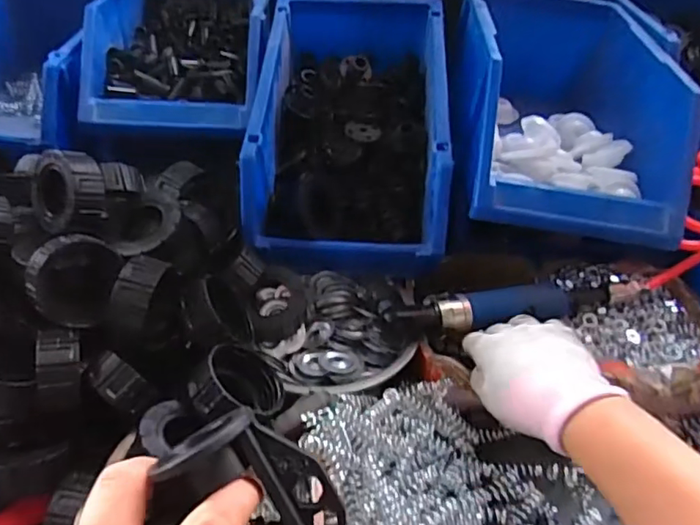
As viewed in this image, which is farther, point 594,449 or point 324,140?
point 324,140

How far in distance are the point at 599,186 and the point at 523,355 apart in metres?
0.250

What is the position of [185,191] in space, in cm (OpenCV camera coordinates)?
(-16.0, -6.9, 54.4)

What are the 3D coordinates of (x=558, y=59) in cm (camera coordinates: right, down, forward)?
(28.2, -27.5, 76.7)

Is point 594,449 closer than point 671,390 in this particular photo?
Yes

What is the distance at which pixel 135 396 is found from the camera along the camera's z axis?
404 millimetres

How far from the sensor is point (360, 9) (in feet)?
2.319

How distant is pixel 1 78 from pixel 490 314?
761mm

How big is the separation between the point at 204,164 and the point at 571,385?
0.511 meters

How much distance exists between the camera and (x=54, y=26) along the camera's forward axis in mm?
853

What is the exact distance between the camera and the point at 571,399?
373 mm

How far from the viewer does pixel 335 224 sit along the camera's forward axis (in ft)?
1.924

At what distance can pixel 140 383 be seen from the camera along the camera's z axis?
407 mm

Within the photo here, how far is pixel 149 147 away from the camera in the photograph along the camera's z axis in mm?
684

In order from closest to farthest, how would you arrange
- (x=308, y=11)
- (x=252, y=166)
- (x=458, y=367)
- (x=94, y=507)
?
(x=94, y=507), (x=458, y=367), (x=252, y=166), (x=308, y=11)

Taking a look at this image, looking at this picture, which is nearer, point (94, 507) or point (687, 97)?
point (94, 507)

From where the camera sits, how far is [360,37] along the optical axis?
72.1 centimetres

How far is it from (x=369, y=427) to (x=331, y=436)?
0.137 feet

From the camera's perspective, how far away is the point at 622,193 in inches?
21.97

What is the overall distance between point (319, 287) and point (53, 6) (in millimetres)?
647

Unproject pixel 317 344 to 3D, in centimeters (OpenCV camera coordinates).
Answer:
(-3.1, 7.6, 51.9)

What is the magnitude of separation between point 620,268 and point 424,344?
25.8 cm

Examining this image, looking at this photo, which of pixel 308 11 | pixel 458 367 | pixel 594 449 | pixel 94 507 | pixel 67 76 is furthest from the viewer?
pixel 308 11
